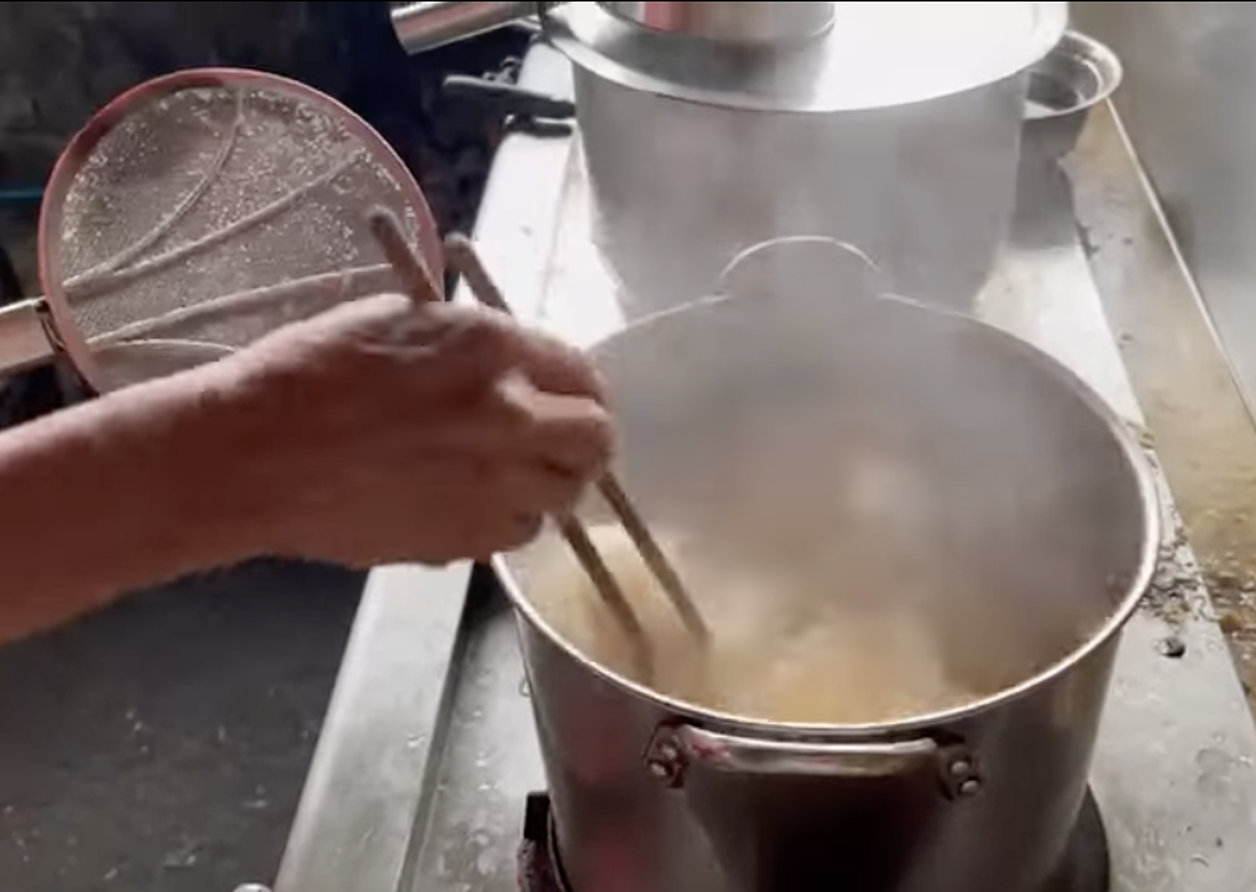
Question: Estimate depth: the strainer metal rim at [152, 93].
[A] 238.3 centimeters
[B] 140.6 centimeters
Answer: B

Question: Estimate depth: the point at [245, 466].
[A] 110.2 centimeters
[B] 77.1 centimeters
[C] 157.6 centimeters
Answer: A

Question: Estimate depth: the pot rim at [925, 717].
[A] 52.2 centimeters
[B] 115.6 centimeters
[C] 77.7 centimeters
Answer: B

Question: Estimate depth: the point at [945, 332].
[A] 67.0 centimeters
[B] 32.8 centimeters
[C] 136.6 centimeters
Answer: C

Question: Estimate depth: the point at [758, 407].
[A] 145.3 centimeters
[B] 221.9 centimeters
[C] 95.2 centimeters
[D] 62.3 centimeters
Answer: A

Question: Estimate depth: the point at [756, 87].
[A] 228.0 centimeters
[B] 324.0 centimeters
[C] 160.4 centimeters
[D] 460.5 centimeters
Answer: C

